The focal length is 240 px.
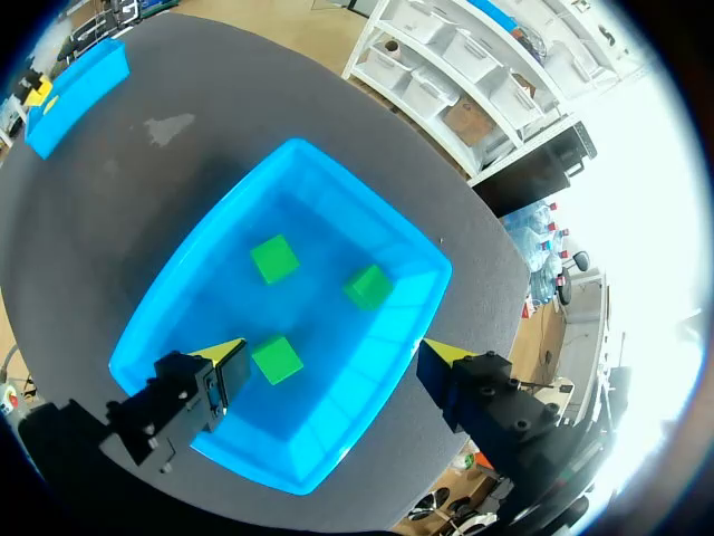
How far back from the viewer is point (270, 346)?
157mm

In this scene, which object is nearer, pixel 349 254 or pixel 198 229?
pixel 198 229

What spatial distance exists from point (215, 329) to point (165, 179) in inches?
6.54

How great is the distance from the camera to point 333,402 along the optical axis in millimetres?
173

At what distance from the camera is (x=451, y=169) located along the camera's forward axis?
1.013 ft

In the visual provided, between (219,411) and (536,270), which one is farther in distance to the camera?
(536,270)

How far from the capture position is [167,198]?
18.5cm

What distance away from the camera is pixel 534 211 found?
1092 mm

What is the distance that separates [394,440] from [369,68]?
1706mm

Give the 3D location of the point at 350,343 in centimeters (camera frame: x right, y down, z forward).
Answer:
(0.7, 7.4, 20.6)

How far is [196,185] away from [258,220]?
8.1 cm

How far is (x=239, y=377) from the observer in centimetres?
8.9

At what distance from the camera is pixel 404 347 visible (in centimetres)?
15.6

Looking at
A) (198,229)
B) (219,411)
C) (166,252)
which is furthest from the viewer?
(166,252)

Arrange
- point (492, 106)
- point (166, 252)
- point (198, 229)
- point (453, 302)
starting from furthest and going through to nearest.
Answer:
1. point (492, 106)
2. point (453, 302)
3. point (166, 252)
4. point (198, 229)

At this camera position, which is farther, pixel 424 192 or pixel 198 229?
pixel 424 192

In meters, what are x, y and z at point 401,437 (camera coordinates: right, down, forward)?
(0.065, 0.200, 0.208)

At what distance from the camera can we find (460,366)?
0.071 meters

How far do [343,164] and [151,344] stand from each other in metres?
0.262

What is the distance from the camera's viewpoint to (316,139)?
0.248 meters

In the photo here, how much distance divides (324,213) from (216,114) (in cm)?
19.3

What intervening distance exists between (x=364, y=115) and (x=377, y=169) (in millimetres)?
94

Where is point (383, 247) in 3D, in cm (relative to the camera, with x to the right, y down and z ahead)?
(3.5, -1.3, 21.0)
